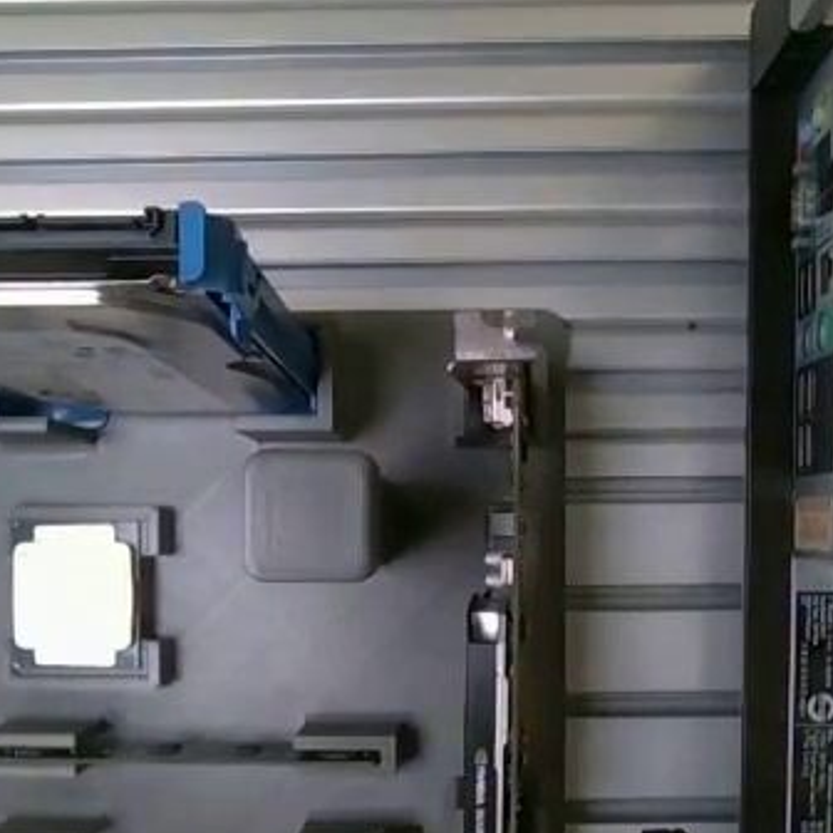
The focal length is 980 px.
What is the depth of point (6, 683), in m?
0.34
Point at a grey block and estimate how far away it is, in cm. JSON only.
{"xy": [311, 502], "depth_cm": 21.4}
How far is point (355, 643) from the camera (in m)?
0.35
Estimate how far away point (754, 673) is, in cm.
34.1
